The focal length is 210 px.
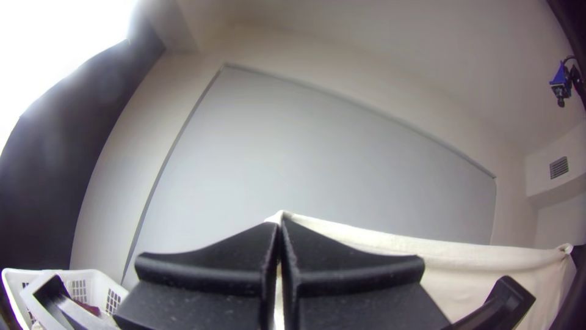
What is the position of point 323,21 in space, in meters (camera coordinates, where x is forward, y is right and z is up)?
(1.015, 0.269, 0.879)

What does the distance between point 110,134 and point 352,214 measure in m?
1.527

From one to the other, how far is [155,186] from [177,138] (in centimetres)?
27.6

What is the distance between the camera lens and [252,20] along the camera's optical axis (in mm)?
1191

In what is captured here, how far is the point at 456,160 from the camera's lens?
88.1cm

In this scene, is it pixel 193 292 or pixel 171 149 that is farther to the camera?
pixel 171 149

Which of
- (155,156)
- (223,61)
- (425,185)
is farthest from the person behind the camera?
(223,61)

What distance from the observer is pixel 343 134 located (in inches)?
38.20

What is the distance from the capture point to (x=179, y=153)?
0.993 m

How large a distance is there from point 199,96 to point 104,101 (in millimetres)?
636

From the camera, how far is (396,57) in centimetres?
99.5

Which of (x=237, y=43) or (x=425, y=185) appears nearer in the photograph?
(x=425, y=185)

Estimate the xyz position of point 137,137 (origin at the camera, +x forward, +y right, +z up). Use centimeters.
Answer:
(104.8, -84.0, 19.0)

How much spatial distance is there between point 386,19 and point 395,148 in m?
0.712

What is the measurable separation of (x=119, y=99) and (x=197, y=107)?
1.933 ft

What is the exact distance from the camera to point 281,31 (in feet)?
3.987

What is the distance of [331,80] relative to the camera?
1.057 metres

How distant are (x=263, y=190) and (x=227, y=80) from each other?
0.681 meters

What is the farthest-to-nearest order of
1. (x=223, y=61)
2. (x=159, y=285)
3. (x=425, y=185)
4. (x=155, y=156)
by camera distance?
(x=223, y=61), (x=155, y=156), (x=425, y=185), (x=159, y=285)

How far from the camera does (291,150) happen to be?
960 millimetres

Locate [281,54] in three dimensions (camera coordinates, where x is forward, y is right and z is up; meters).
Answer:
(1.143, 0.018, 0.690)

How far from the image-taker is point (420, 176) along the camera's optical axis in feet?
2.869

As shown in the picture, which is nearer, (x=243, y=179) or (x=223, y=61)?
(x=243, y=179)
